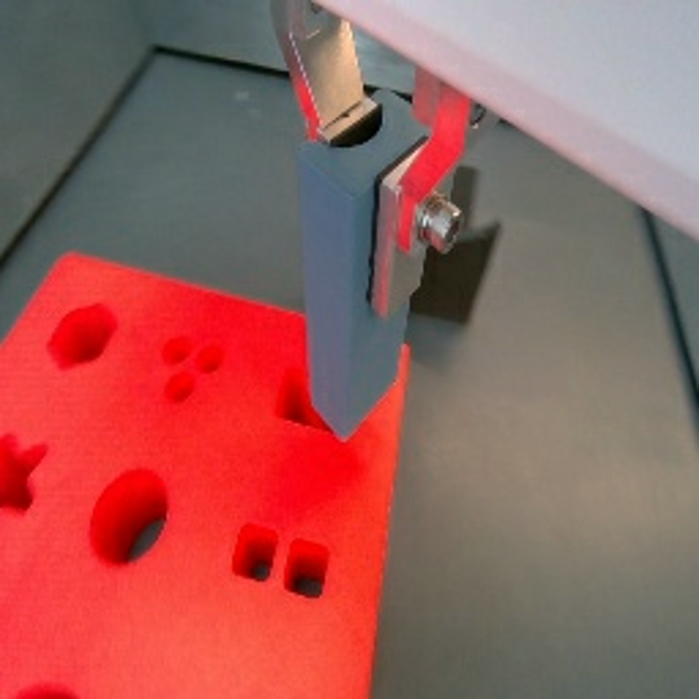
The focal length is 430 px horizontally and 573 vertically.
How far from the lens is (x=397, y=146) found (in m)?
0.124

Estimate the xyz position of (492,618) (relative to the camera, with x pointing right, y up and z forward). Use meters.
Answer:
(0.085, -0.112, 0.238)

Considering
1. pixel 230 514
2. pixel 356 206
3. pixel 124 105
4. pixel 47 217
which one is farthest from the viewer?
pixel 124 105

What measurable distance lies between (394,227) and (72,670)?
7.24 inches

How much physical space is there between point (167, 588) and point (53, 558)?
5.4 centimetres

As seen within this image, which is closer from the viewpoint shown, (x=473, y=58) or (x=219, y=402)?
(x=473, y=58)

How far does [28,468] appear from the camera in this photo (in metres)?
0.221

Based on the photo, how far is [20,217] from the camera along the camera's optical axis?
0.357 meters

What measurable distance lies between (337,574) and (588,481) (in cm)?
18.3

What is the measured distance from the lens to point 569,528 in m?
0.263

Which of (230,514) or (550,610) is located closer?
(230,514)

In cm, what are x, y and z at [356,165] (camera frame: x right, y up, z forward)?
(0.4, 4.0, 12.0)

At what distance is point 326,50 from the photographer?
118 mm

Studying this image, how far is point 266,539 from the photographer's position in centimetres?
21.2

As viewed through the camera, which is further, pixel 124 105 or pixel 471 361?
pixel 124 105

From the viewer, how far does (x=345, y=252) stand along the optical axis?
126mm

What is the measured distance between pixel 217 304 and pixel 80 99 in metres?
0.297

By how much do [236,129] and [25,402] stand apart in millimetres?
289

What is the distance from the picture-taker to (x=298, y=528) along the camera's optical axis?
0.205 metres

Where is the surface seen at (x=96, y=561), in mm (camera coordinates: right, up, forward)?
(-111, -71, 193)

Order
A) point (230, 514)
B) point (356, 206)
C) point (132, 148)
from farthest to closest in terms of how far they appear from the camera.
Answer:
point (132, 148), point (230, 514), point (356, 206)

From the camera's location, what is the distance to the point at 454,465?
279mm

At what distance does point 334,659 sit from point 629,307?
1.049ft
